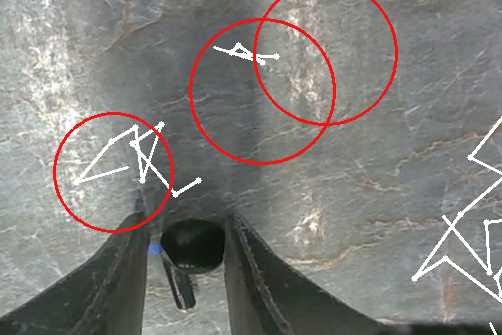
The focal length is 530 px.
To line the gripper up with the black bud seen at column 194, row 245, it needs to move 0.3 cm to the right.
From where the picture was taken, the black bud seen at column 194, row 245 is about 14.9 cm away.
